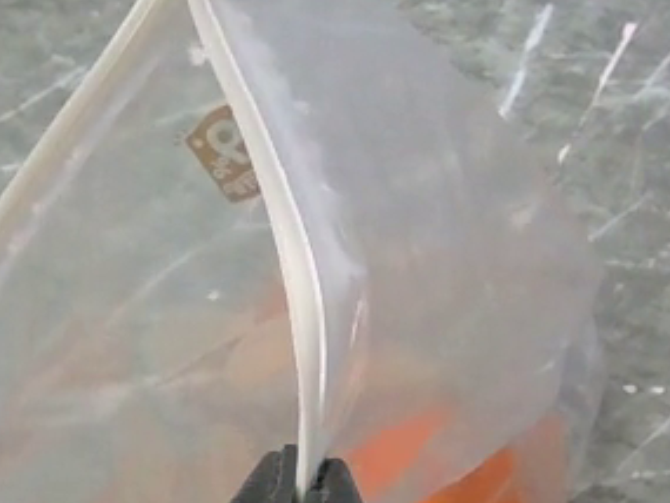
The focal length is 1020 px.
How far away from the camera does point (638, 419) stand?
38.8 centimetres

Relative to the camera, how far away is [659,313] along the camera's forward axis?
1.349 feet

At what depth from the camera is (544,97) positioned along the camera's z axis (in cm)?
47.7

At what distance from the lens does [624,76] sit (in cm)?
48.0

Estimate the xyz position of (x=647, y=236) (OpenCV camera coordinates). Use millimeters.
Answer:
(132, -6, 432)

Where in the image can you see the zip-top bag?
[431, 285]

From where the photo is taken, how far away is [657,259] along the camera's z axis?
0.425m

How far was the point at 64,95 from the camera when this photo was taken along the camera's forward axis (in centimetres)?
49.8

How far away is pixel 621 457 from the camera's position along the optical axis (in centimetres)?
37.9

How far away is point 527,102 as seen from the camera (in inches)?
18.71

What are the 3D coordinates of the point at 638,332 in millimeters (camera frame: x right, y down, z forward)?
(122, 33, 407)
